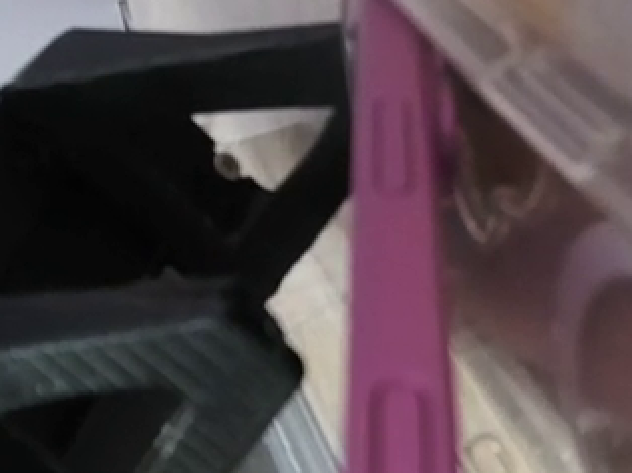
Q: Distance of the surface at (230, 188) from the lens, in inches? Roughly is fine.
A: The distance between the lens and the surface at (230, 188) is 8 inches.
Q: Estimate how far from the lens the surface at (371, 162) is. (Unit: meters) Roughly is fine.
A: The surface at (371, 162) is at a depth of 0.10 meters.
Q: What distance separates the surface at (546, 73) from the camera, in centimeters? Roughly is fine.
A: The distance from the camera to the surface at (546, 73) is 11 centimeters.
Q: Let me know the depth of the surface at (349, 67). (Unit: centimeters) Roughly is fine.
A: From the lens, the surface at (349, 67) is about 15 centimeters away.
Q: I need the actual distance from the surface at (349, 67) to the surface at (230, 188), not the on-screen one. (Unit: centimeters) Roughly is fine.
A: The estimated distance from the surface at (230, 188) to the surface at (349, 67) is 6 centimeters.
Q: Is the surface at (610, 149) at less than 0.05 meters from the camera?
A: No
